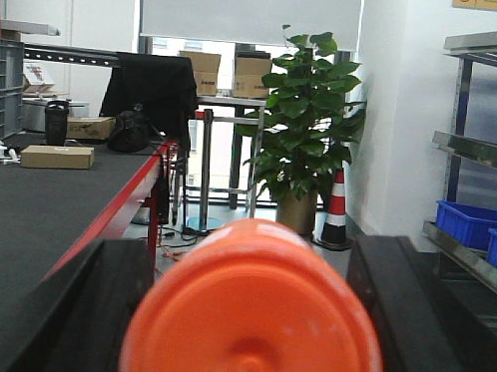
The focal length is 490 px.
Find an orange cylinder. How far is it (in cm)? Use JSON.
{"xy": [251, 312], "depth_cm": 8.5}
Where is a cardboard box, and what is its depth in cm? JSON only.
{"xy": [35, 156], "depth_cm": 167.6}
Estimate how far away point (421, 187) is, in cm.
284.0
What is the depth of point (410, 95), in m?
2.81
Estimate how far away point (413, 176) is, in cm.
283.6
